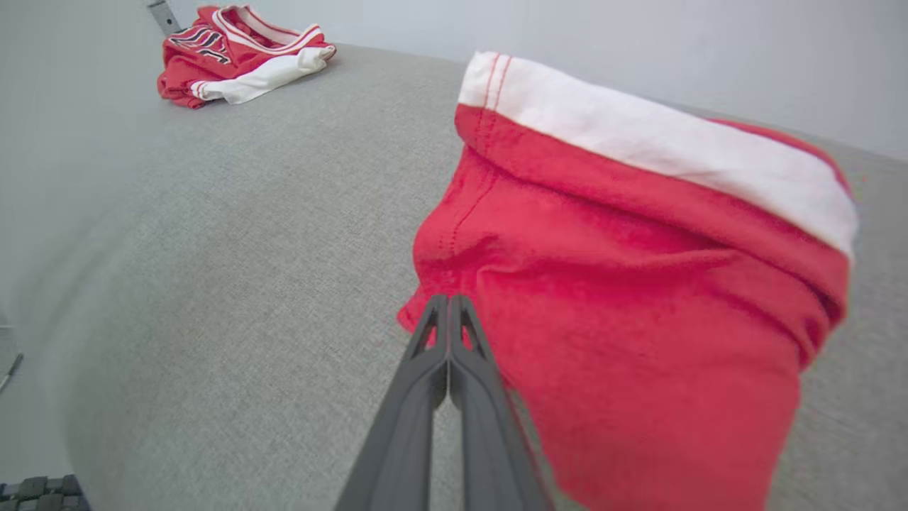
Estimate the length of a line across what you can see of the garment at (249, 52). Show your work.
Actual size ≈ 18.0 cm
Edges: (164, 61), (329, 44)
Size in the image = sqrt((329 - 164)^2 + (61 - 44)^2) = 166 px
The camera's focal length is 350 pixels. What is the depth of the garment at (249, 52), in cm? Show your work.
Distance from the camera = focal length * actual size / size in the image = 350 * 18.0 / 166 = 38.0 cm
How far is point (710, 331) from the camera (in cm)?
11.0
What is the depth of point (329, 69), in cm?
40.2
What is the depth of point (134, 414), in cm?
17.3
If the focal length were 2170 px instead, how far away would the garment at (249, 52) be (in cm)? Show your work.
Distance from the camera = focal length * actual size / size in the image = 2170 * 18.0 / 166 = 235.3 cm
